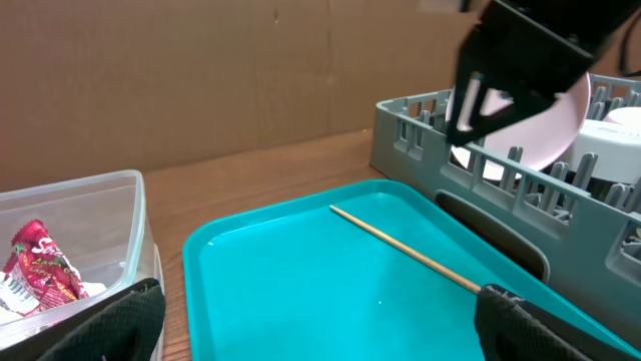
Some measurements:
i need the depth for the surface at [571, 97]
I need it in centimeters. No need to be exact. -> Approx. 37 centimeters
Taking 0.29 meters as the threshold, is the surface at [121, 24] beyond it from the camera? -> Yes
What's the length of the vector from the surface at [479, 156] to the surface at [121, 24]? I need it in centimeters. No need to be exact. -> Approx. 52 centimeters
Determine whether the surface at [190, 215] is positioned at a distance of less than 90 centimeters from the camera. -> Yes
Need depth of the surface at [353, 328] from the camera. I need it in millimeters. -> Approx. 281 millimeters
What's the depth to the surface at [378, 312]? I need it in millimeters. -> Approx. 294 millimeters
